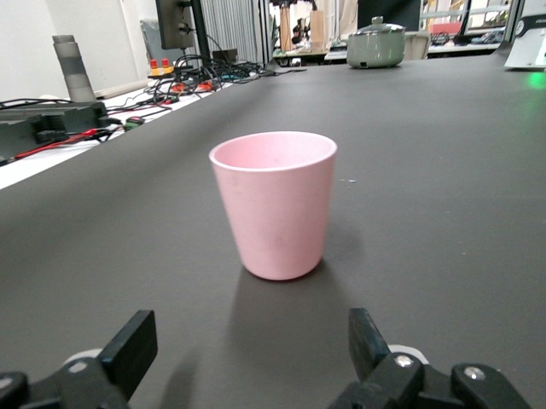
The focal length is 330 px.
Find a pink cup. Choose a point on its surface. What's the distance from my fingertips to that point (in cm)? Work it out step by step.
Where the fingertips would meet: pixel (255, 332), depth ≈ 16.4 cm
Pink cup: pixel (274, 175), depth ≈ 16.9 cm
Ahead = object depth − fingertip depth = 16.9 − 16.4 = 0.5 cm
Right of the fingertips ≈ 1.0 cm
Down from the fingertips ≈ -7.9 cm
Total distance = √(ahead² + right² + down²) = √(0.5² + 1.0² + (-7.9)²) = 8.0 cm
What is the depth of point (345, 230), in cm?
26.7
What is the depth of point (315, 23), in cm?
301.1
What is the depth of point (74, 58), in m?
1.063
